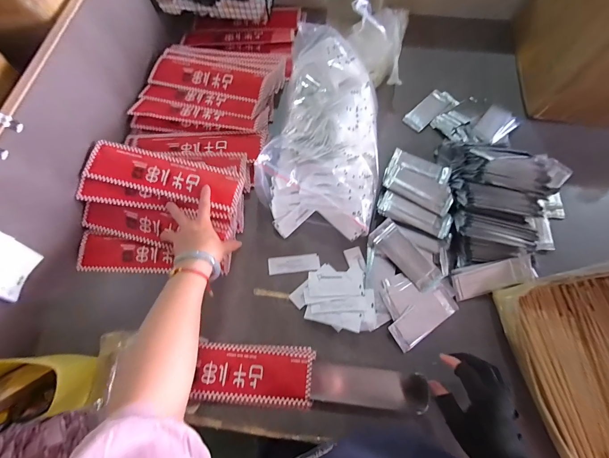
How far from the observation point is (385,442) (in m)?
0.35

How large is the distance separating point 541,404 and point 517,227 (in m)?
0.26

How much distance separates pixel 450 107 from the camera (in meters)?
0.64

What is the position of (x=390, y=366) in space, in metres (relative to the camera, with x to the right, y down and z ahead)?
(0.140, 0.225, 0.466)

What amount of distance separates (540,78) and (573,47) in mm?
79

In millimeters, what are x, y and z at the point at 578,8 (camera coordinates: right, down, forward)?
(519, -417, 540)

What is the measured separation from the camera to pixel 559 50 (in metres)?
0.58

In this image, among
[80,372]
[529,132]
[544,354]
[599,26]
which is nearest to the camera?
[80,372]

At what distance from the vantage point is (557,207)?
550mm

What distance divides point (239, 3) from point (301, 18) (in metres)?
0.18

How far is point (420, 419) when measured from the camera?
1.403ft

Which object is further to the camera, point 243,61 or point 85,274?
point 243,61

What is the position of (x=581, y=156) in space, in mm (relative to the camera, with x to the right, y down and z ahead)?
(670, -176, 691)

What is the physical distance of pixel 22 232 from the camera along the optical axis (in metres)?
0.42

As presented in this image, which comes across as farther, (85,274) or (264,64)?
(264,64)

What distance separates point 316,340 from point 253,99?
48.4cm

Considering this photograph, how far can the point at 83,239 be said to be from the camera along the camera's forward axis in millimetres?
530

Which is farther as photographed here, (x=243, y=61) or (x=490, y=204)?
(x=243, y=61)

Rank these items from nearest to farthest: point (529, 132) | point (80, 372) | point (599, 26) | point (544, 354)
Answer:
point (80, 372), point (544, 354), point (599, 26), point (529, 132)

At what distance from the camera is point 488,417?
354 mm

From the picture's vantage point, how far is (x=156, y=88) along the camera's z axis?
0.64m

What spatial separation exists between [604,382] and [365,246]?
0.40 meters

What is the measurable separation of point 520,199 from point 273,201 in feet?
1.38
